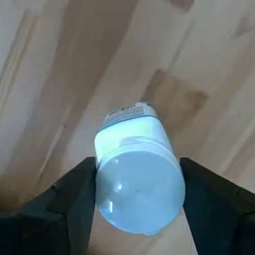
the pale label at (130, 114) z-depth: 13.3 centimeters
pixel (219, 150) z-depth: 19.0 centimeters
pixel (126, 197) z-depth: 9.7 centimeters
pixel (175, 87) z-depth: 17.5 centimeters
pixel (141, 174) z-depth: 9.6 centimeters
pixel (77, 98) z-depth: 17.7 centimeters
